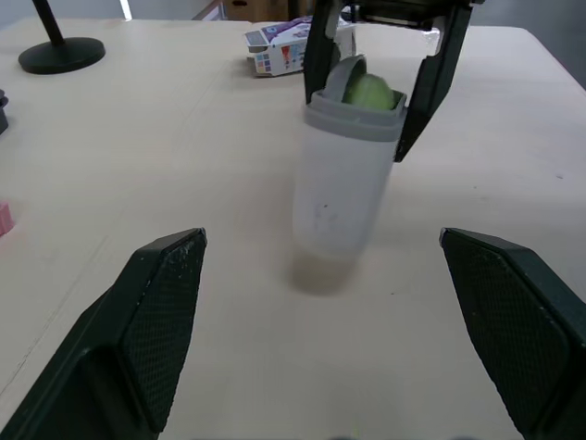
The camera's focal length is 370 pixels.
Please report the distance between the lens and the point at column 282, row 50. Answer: 393 mm.
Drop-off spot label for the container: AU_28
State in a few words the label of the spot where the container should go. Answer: AU_28
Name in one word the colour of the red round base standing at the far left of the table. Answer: Black
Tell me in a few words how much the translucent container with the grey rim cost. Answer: Can't tell from the photo.
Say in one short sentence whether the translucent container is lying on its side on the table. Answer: No, it is being held upright above the table.
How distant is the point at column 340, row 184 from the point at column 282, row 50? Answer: 281 mm.
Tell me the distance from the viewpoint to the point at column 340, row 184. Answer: 169 mm.
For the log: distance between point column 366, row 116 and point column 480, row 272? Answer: 94 mm.
